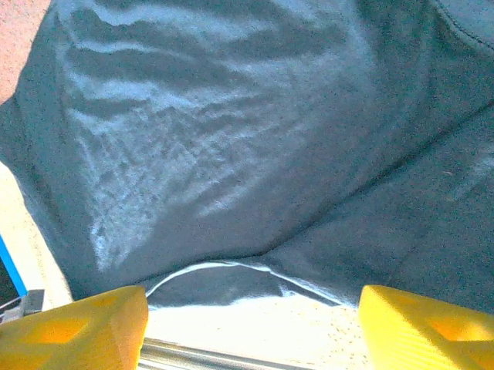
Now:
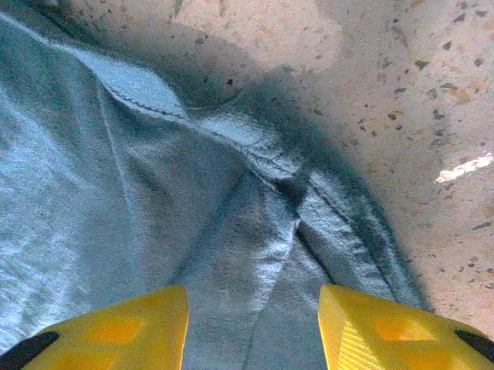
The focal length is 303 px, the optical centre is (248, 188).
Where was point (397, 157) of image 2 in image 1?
out of view
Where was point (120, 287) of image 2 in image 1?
[312, 187]
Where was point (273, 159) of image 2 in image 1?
out of view
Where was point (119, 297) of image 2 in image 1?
[304, 195]
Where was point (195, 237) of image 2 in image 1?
[408, 152]
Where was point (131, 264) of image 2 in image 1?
[337, 168]
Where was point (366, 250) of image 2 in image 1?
out of view
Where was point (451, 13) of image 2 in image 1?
out of view
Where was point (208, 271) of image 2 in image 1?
[407, 176]
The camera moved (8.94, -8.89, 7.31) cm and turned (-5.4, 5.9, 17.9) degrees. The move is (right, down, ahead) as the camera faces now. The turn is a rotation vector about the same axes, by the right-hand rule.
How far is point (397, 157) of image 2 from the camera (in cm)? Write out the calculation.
Same point in image 1: out of view, so can't triangulate
Depth by eye ≈ 8.3 cm
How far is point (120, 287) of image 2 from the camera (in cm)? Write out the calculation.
Same point in image 1: (312, 187)
Lens distortion: small
Corrected for the turn = (312, 187) rotated by (5.4, -5.9, -17.9) degrees = (273, 144)
Disparity in x = 273 - 120 = 153 px
Pixels from centre = 273 - 248 = 25 px
Depth = (focal length · move right - pixels from centre · move ahead) / disparity = (303 · 8.94 - 25 · 7.31) / 153 = (2708.82 - 182.75) / 153 = 2526.07 / 153 = 16.5 cm
